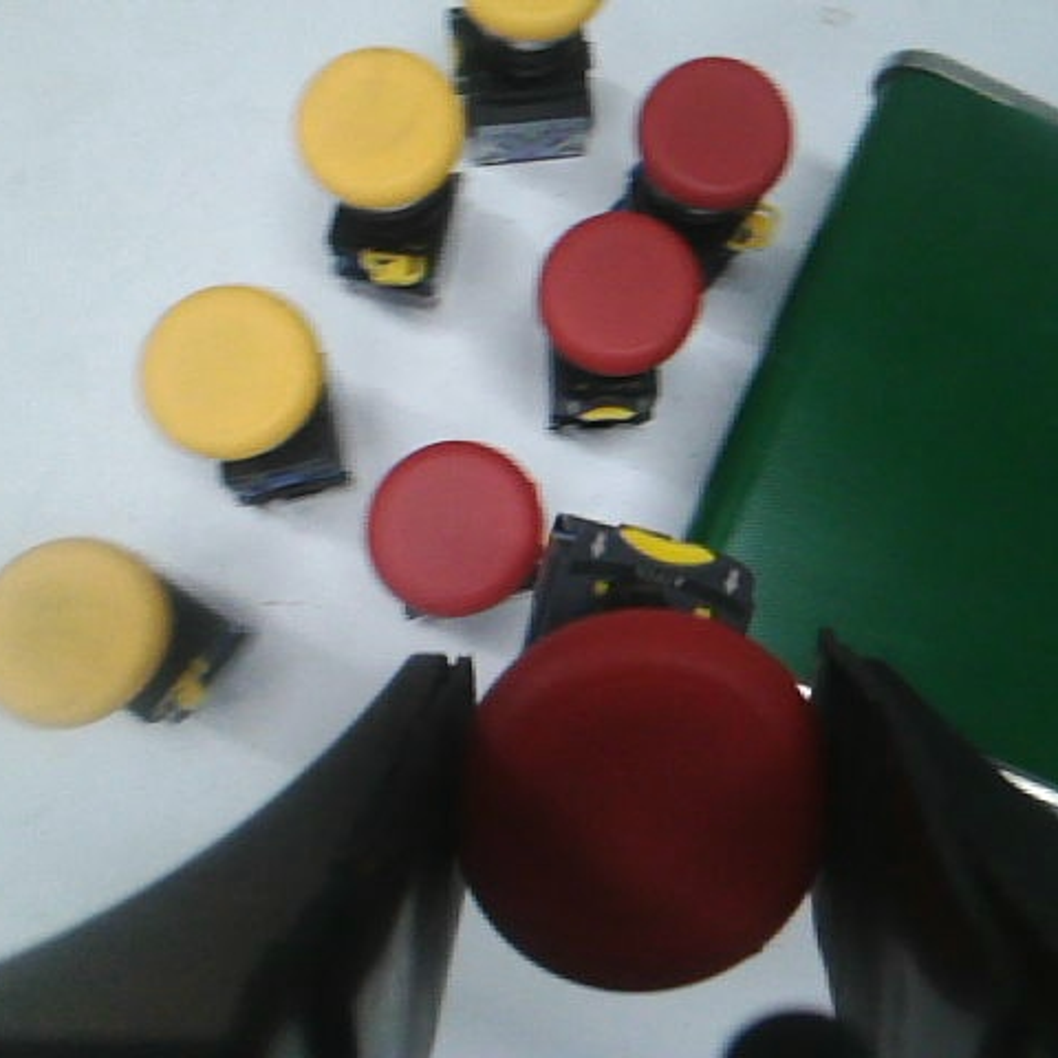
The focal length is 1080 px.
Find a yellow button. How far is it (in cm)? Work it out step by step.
Position in the image: (382, 111)
Endpoints: (298, 128), (463, 128)
Apparent size = 463 − 298 = 165 px
Actual size ≈ 3.7 cm
Depth = focal length × actual size ÷ apparent size = 1080 × 3.7 ÷ 165 = 24.2 cm
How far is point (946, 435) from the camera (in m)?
0.255
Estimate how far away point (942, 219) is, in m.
0.264
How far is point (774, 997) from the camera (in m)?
0.297
